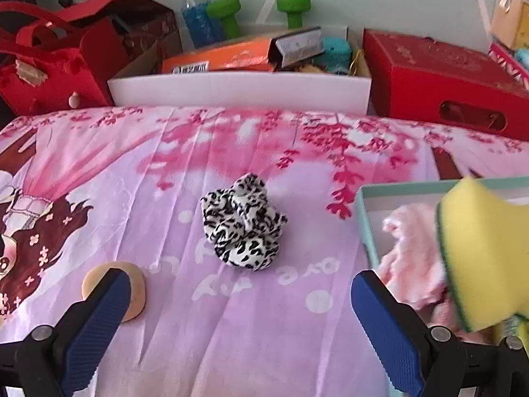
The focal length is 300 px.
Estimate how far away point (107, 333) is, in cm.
8.5
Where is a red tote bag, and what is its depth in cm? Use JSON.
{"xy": [41, 61], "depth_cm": 35.5}
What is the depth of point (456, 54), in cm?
43.2
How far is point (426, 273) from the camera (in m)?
0.140
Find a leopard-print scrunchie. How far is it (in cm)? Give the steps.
Location: (243, 229)
Opposite edges: (212, 244), (275, 209)
Size in pixels = sqrt((275 - 212)**2 + (244 - 209)**2) = 72 px
True size ~ 5.3 cm
Distance = focal length * true size / size in pixels = 300 * 5.3 / 72 = 22.1 cm
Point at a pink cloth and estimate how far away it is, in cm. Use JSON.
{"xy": [409, 258], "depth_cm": 14.4}
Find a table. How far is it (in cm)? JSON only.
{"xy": [233, 330], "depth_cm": 18.0}
